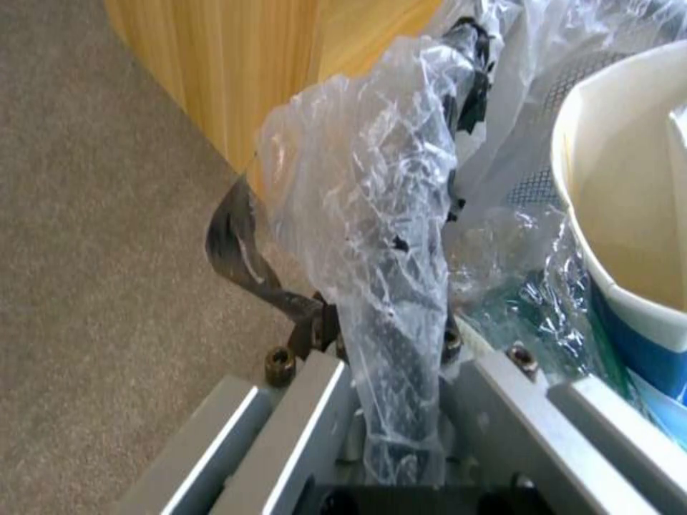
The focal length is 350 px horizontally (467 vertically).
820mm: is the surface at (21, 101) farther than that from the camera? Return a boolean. false
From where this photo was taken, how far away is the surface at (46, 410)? ~34.3cm
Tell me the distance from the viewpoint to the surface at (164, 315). ~40.2cm
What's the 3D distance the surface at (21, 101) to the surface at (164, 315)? ~31.3cm
